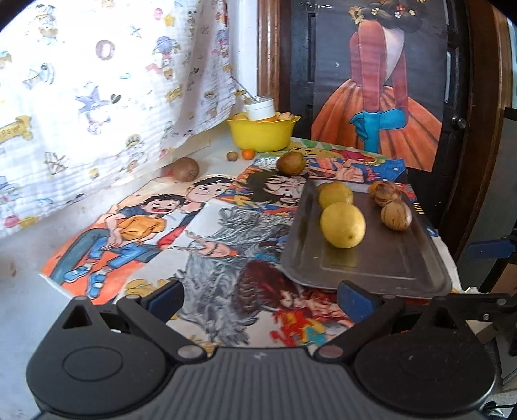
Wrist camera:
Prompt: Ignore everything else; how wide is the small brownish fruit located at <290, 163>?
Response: 5.8 centimetres.

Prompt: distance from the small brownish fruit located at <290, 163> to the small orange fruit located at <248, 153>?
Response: 15.4 centimetres.

